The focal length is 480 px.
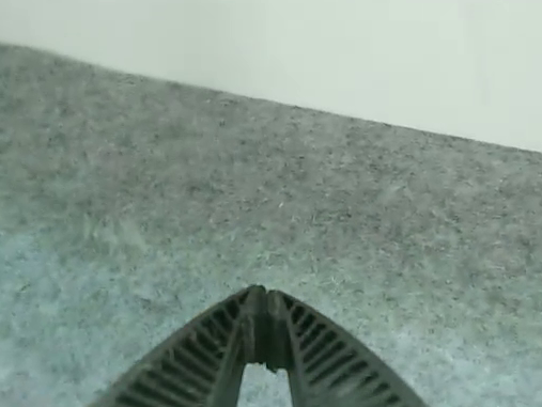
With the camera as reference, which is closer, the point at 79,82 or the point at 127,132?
the point at 127,132

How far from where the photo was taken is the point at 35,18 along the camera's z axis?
0.915ft

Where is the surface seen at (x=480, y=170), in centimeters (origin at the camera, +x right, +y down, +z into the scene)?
(10.7, -1.7, 24.1)

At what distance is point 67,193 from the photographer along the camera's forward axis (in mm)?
220

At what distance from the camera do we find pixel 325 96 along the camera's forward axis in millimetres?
264

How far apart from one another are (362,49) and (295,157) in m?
0.067

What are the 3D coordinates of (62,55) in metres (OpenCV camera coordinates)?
(-0.118, -0.084, 0.283)

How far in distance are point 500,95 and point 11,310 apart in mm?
241

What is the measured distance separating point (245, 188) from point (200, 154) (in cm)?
3.1

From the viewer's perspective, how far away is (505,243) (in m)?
0.210

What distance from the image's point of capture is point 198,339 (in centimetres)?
10.2

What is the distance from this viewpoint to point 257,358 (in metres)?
0.112

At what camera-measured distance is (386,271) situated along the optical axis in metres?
0.200

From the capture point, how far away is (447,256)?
8.08 inches

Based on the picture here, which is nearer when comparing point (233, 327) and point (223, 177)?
point (233, 327)

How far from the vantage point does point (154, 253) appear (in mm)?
201

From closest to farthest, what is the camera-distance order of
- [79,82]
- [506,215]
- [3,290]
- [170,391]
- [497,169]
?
1. [170,391]
2. [3,290]
3. [506,215]
4. [497,169]
5. [79,82]

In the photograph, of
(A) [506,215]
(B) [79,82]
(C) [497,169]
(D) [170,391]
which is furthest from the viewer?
(B) [79,82]

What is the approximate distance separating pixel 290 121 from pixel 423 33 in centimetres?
8.0

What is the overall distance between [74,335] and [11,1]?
0.201 m

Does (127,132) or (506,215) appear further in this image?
(127,132)

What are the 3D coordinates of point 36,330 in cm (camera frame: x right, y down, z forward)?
(-8.4, 4.6, 17.9)

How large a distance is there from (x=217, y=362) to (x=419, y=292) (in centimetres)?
12.1
